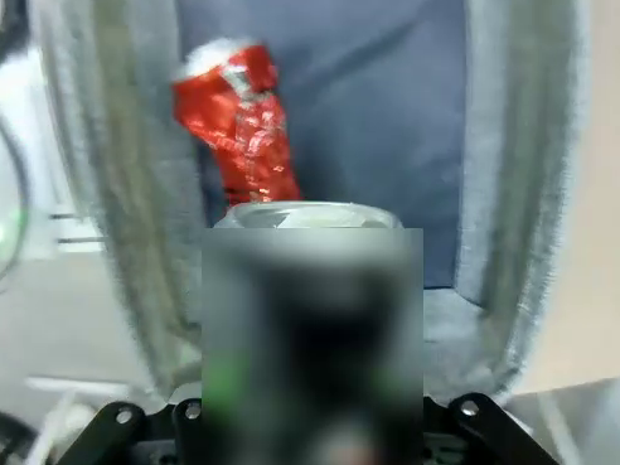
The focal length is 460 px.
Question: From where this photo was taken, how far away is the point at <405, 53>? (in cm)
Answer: Roughly 23.4cm

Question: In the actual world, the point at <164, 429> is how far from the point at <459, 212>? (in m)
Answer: Roughly 0.224m

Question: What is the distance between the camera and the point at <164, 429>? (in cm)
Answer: Roughly 10.3cm

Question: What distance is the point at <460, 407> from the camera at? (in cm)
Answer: Roughly 10.5cm

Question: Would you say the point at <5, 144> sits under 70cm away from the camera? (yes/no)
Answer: Yes

